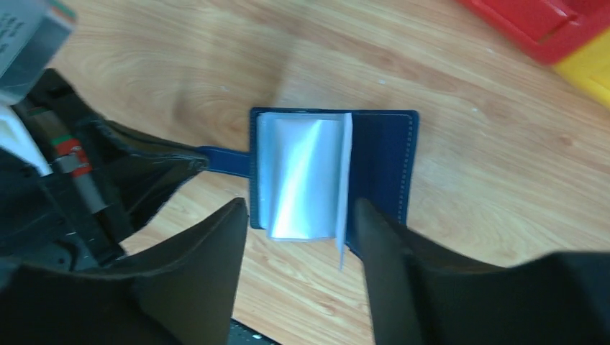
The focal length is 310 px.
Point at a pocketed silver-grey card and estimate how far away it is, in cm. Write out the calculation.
Position in the image: (303, 150)
Edge pixels: (302, 240), (304, 113)
Apparent size = sqrt((304 - 302)**2 + (240 - 113)**2) = 127 px
Physical size ~ 9.6 cm
Depth = focal length * physical size / apparent size = 310 * 9.6 / 127 = 23.4 cm
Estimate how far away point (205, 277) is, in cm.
8.7
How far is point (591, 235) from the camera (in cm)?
21.9
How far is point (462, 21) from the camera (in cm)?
21.2
